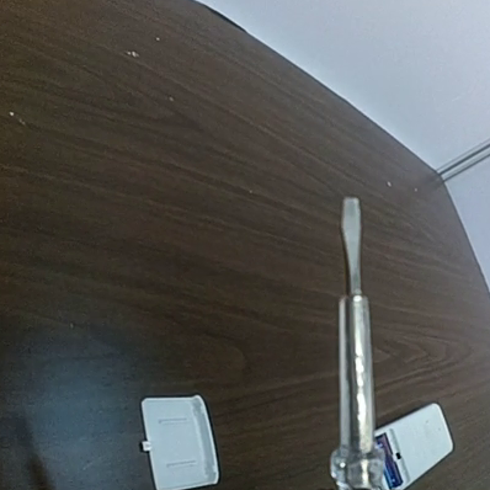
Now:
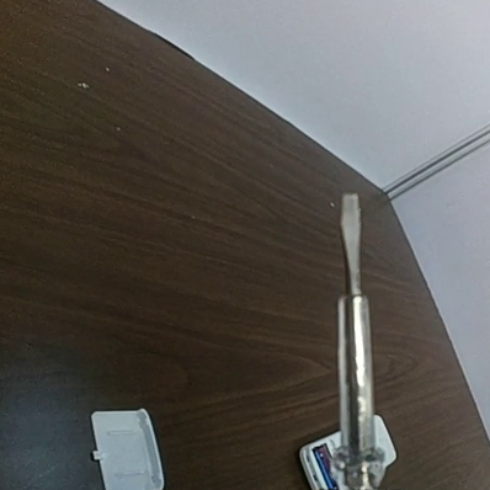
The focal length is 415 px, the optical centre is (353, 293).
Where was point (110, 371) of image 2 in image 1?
[162, 353]
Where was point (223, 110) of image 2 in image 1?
[277, 84]
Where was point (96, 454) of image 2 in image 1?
[146, 445]
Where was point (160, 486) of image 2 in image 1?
[214, 479]
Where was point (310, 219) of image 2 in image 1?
[368, 198]
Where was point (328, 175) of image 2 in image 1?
[383, 154]
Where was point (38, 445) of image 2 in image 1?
[83, 434]
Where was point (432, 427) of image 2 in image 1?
[485, 417]
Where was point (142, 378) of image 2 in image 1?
[197, 362]
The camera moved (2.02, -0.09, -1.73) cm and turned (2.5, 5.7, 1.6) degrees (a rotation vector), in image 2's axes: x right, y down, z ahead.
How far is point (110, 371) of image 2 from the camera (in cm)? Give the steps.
In image 1: (162, 353)
Lens distortion: too large to triangulate
Depth ≈ 21.5 cm
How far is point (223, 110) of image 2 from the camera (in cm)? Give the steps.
In image 1: (277, 84)
Lens distortion: too large to triangulate
Depth ≈ 48.1 cm
